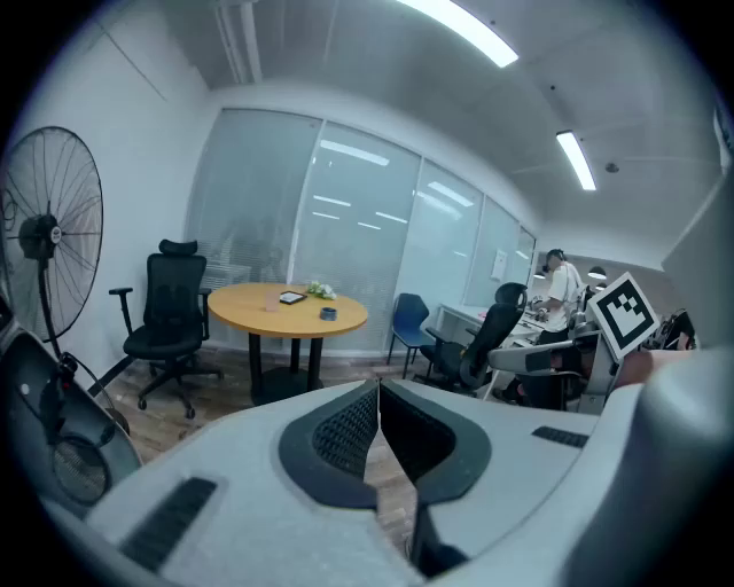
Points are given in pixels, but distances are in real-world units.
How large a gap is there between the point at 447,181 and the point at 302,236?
1.81 meters

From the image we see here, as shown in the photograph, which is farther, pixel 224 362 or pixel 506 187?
pixel 506 187

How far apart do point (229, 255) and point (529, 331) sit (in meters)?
3.10

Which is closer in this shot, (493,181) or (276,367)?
(276,367)

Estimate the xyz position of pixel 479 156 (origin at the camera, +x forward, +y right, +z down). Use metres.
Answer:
(1.866, 1.570, -2.006)

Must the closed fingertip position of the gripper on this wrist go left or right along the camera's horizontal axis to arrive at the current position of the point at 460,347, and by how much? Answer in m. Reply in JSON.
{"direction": "right", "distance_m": 0.755}

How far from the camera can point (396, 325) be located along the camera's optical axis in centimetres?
182.2

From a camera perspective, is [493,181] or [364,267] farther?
[493,181]

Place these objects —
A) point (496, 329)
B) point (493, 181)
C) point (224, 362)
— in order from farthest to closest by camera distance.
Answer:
1. point (493, 181)
2. point (224, 362)
3. point (496, 329)

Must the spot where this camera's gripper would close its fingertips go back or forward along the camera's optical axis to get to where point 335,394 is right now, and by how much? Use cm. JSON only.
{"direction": "back", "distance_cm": 1.9}

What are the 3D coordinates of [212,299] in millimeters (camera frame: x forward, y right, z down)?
(718, -825, 26)

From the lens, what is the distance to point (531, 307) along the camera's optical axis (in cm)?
243.8

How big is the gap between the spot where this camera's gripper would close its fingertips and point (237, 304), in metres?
0.94

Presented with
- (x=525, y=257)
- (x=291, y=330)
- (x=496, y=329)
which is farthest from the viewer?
(x=525, y=257)

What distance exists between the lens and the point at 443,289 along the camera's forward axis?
2104 mm

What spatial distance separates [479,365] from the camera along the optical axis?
1066 mm

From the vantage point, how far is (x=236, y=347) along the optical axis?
143.6 centimetres

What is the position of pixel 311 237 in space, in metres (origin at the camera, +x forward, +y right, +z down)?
(1.491, -0.546, -0.519)

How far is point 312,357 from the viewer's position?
1.03 m

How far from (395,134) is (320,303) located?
6.344ft

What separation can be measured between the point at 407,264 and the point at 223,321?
168.6 cm

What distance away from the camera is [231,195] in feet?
3.83

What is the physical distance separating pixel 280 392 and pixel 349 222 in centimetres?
156.3

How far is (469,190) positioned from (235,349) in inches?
131.03

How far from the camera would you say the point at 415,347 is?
4.975 ft

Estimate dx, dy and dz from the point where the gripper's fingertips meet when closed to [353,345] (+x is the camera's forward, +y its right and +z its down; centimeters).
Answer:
(178.0, -20.4, 51.8)

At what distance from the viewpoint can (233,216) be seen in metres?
1.22
